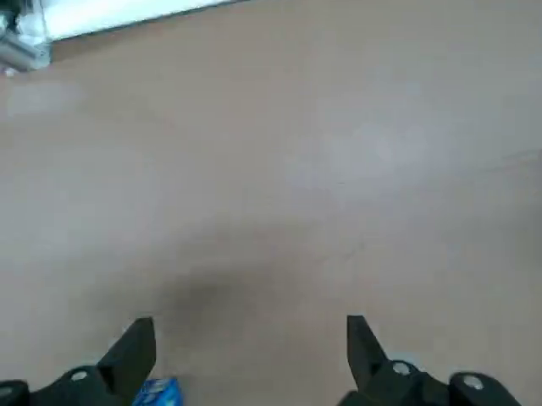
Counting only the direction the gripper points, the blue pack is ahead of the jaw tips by 306 millimetres.
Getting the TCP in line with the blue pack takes 164 millimetres left and 268 millimetres down.
